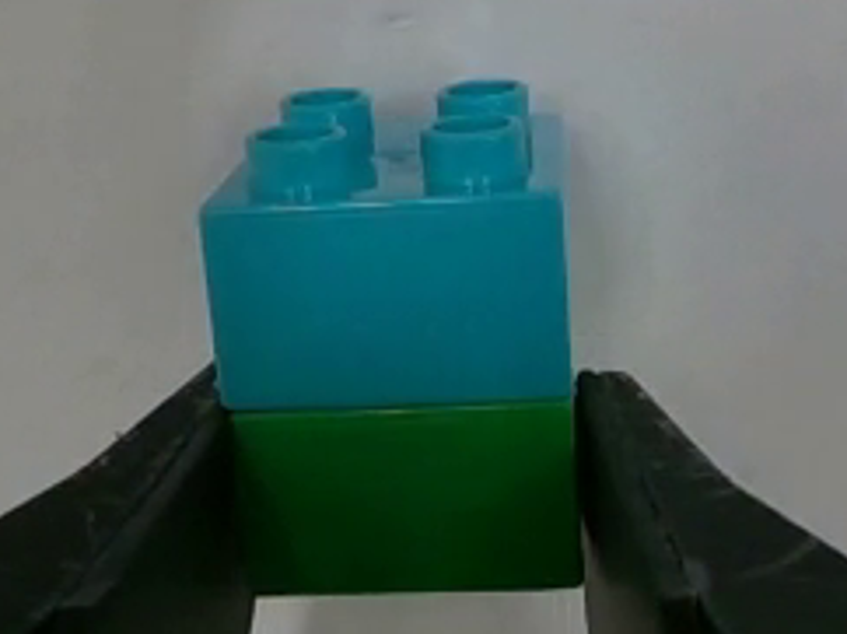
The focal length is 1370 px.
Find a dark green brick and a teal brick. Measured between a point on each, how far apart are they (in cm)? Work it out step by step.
Dark green brick: pixel (400, 495), depth ≈ 12.5 cm
Teal brick: pixel (386, 285), depth ≈ 11.9 cm
Difference in the image plane ≈ 1.9 cm
Depth difference = 12.5 - 11.9 = 0.6 cm
Distance = √(difference in the image plane² + depth difference²) = √(1.9² + 0.6²) = 2.0 cm
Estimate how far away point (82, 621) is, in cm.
8.0
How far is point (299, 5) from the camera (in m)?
0.161
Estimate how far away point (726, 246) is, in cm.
16.1
